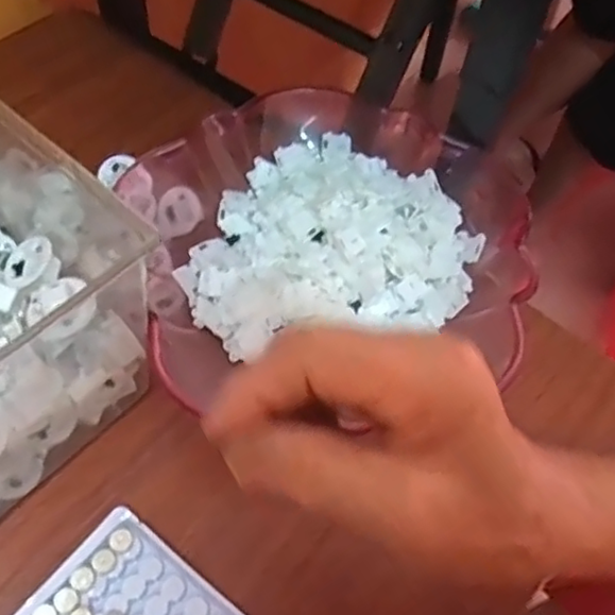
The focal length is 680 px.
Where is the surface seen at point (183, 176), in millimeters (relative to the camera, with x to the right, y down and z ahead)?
(-82, -86, 451)

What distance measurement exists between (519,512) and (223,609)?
190 mm

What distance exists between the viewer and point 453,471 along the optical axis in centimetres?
19.2

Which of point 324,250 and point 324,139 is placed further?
point 324,139

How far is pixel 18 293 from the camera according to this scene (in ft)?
1.236

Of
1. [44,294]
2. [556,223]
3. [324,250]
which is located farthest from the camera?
[556,223]

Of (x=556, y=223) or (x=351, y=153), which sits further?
(x=556, y=223)

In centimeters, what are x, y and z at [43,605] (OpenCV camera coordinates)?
(-12.5, 14.1, 32.3)

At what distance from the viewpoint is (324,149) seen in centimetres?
48.1

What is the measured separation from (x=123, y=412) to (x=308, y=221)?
0.539ft

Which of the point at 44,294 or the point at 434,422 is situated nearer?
the point at 434,422

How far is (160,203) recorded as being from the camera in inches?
18.56

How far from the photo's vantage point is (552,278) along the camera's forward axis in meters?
1.124

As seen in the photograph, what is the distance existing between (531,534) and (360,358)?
75 mm

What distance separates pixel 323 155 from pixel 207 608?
299 millimetres

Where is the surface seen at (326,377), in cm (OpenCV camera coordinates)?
(0.5, 2.0, 19.5)

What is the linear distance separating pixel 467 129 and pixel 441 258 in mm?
90

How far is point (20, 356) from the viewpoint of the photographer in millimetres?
357

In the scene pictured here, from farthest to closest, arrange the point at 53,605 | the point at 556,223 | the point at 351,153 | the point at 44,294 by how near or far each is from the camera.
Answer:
the point at 556,223 > the point at 351,153 > the point at 44,294 > the point at 53,605

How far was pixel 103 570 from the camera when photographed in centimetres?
33.7

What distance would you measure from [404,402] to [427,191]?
29.7 cm

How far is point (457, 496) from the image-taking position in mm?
193

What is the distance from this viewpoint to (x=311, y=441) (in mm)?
208
